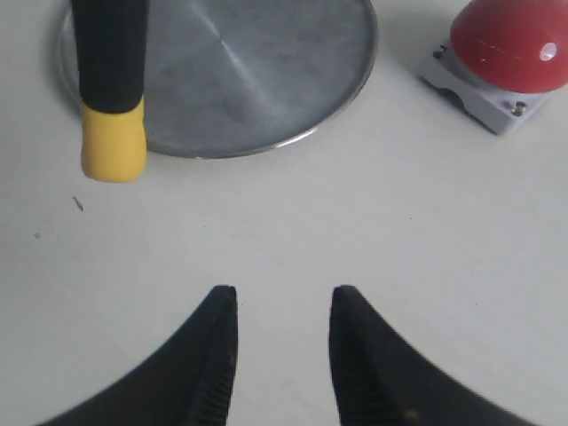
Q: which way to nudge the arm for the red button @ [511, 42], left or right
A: right
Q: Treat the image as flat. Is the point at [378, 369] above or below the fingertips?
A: below
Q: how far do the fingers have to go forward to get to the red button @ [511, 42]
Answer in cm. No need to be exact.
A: 20 cm
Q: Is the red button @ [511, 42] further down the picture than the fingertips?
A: no
